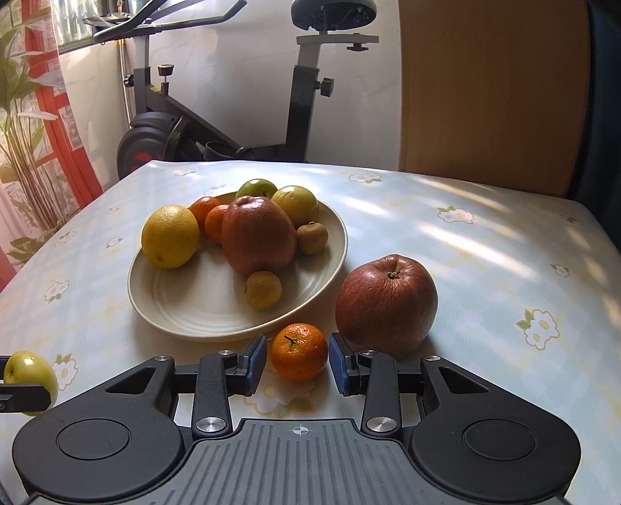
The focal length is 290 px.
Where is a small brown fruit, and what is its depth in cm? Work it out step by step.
Location: (311, 235)
Edges: (310, 222), (314, 253)
Size in the image = √((314 − 310)² + (253 − 222)²) = 31 px
Real size ≈ 2.7 cm
Depth = focal length × real size ÷ size in the image = 290 × 2.7 ÷ 31 = 25.3 cm
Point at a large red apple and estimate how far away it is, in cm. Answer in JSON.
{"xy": [387, 302], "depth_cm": 14.8}
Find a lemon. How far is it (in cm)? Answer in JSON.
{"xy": [169, 241], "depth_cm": 23.6}
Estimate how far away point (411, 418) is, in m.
0.133
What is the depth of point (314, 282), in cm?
23.1
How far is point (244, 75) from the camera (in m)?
0.910
